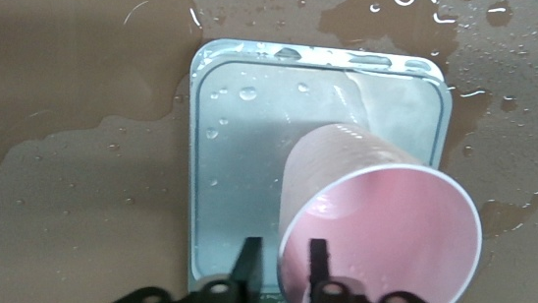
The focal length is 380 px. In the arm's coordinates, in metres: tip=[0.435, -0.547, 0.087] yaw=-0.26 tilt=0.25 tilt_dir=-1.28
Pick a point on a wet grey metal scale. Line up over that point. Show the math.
Wet grey metal scale: pixel (238, 147)
Going straight down, the gripper lands at: (285, 275)
Offset right in the picture ≈ -0.020 m
Offset up in the picture ≈ 0.040 m
Picture right, in the arm's axes = (cos(yaw), sin(yaw)) = (cos(-0.26), sin(-0.26)) = (0.966, -0.257)
Picture up, in the arm's axes = (-sin(yaw), cos(yaw)) = (0.257, 0.966)
Move = offset right × picture right + offset up × picture up = -0.020 × (0.966, -0.257) + 0.040 × (0.257, 0.966) = (-0.009, 0.044) m
Goal = tip + move = (0.435, -0.547) + (-0.009, 0.044) = (0.426, -0.503) m
Distance to move = √((-0.009)² + 0.044²) = 0.045 m
Already lined up (within 0.02 m)? 0.045 ≥ 0.02, so no
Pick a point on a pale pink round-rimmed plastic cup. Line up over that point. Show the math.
Pale pink round-rimmed plastic cup: pixel (385, 225)
Going straight down, the gripper lands at: (285, 275)
Offset right in the picture ≈ 0.057 m
Offset up in the picture ≈ -0.003 m
Picture right, in the arm's axes = (cos(yaw), sin(yaw)) = (cos(-0.26), sin(-0.26)) = (0.966, -0.257)
Picture up, in the arm's axes = (-sin(yaw), cos(yaw)) = (0.257, 0.966)
Move = offset right × picture right + offset up × picture up = 0.057 × (0.966, -0.257) + (-0.003) × (0.257, 0.966) = (0.054, -0.018) m
Goal = tip + move = (0.435, -0.547) + (0.054, -0.018) = (0.489, -0.565) m
Distance to move = √(0.054² + (-0.018)²) = 0.057 m
Already lined up (within 0.02 m)? 0.057 ≥ 0.02, so no
